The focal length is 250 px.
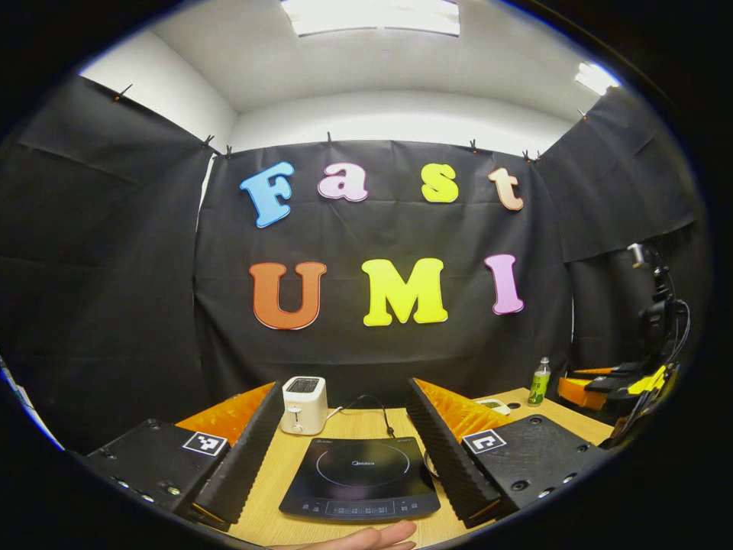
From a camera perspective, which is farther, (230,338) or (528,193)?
(528,193)

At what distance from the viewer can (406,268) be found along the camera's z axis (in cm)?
96.5

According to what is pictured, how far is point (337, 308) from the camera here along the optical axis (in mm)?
904

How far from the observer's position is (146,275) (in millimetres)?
582

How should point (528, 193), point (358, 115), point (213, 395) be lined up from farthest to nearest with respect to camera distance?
point (358, 115)
point (528, 193)
point (213, 395)

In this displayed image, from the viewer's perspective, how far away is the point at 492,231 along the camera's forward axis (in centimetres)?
98.7

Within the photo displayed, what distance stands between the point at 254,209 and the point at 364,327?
76.3cm

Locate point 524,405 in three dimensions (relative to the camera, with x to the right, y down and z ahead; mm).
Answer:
(549, 491, 582)

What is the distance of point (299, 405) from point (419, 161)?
49.24 inches

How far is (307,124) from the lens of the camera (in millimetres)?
1559

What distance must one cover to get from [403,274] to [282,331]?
1.745 ft

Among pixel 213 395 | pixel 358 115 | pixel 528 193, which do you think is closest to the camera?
pixel 213 395

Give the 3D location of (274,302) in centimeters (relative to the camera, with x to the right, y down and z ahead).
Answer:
(-35.0, 12.1, 87.9)

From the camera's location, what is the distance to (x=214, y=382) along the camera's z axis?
0.769 m

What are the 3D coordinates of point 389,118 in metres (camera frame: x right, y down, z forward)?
(0.203, -1.382, 1.538)

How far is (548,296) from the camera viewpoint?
0.870m

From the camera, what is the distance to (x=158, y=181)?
0.616m

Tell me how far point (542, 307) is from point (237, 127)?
2.631m

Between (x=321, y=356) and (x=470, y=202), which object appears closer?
(x=321, y=356)

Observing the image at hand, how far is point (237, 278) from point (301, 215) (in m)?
0.408

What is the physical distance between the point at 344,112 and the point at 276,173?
112.4cm

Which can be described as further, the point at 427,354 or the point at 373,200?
the point at 373,200

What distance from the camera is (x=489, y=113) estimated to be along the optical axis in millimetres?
1523
